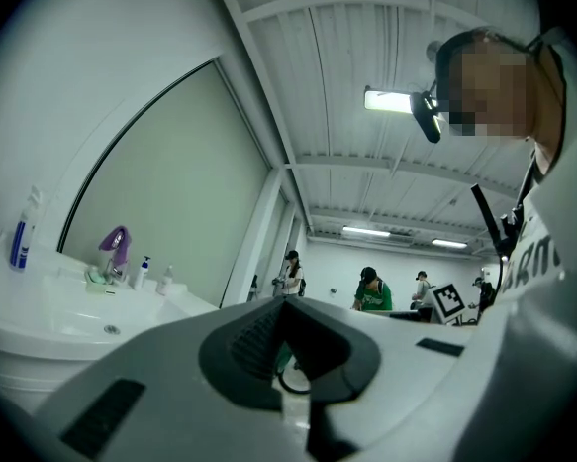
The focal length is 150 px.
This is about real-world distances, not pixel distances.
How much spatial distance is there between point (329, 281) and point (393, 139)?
12.132 ft

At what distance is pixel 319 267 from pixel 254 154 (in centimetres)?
355.7

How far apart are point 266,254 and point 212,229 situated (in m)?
1.325

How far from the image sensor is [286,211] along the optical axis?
2934 mm

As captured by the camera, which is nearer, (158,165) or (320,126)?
(158,165)

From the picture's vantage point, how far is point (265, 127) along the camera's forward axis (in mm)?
1477

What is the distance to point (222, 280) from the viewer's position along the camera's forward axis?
4.935 feet

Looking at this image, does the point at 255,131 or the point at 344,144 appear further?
the point at 344,144

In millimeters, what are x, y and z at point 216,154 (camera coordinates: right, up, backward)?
(-636, 676, -1143)

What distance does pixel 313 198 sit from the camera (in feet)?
10.648

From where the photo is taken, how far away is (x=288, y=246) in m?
3.477

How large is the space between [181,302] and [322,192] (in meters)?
2.851

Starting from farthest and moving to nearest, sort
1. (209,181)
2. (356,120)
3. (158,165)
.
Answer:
(356,120) > (209,181) > (158,165)

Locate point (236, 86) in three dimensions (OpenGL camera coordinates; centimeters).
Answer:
(-49.3, 137.9, -102.8)

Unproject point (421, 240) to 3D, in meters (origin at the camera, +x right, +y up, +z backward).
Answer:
(3.657, -0.300, -3.390)

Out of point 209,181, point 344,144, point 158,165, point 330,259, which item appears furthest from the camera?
point 330,259

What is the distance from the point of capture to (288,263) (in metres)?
3.298

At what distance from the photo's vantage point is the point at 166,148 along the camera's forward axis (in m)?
0.724

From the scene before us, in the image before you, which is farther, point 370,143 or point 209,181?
point 370,143

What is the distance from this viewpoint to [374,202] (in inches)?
110.15

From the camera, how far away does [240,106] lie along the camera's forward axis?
1.211 m

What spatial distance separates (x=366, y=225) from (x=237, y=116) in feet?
11.344

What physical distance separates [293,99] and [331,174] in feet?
4.456
